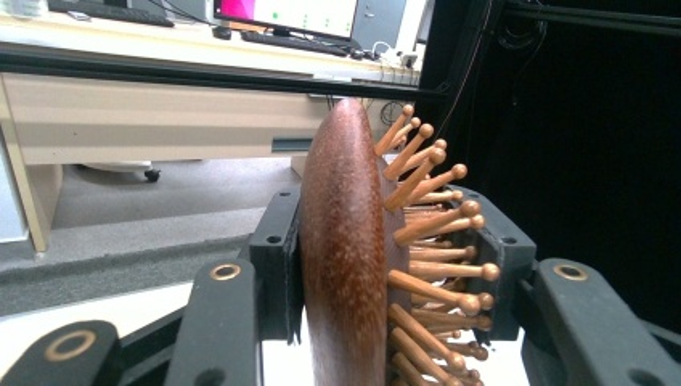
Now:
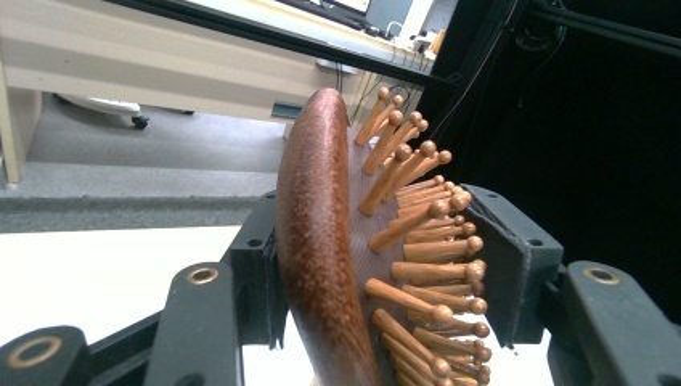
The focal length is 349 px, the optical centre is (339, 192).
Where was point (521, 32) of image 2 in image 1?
[502, 33]
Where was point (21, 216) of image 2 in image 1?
[50, 282]
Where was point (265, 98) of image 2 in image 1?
[264, 136]
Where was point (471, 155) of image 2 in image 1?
[473, 161]
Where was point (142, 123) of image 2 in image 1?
[154, 175]
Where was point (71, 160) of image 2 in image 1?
[91, 221]
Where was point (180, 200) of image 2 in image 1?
[196, 245]
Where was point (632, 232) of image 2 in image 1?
[651, 217]
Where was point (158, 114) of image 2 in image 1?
[168, 166]
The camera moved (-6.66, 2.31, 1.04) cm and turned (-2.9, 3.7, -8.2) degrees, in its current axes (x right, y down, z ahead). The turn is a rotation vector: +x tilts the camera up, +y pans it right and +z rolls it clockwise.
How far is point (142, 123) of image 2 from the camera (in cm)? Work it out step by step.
Match in image 1: (154, 175)
Lens distortion: small
Corrected for the turn = (154, 175) rotated by (2.9, -3.7, 8.2) degrees = (129, 127)
Disparity in x = 129 - 142 = -13 px
Pixels from centre = 129 - 339 = -210 px
Depth = (focal length * move right - pixels from centre * move ahead) / disparity = (349 * (-6.66) - (-210) * 1.04) / (-13) = (-2324.34 - (-218.4)) / (-13) = -2105.94 / (-13) = 162.0 cm
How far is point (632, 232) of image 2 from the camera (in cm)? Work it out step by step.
Match in image 1: (651, 217)
Lens distortion: small
Corrected for the turn = (651, 217) rotated by (2.9, -3.7, 8.2) degrees = (606, 239)
Disparity in x = 606 - 632 = -26 px
Pixels from centre = 606 - 339 = 267 px
Depth = (focal length * move right - pixels from centre * move ahead) / disparity = (349 * (-6.66) - 267 * 1.04) / (-26) = (-2324.34 - 277.68) / (-26) = -2602.02 / (-26) = 100.1 cm
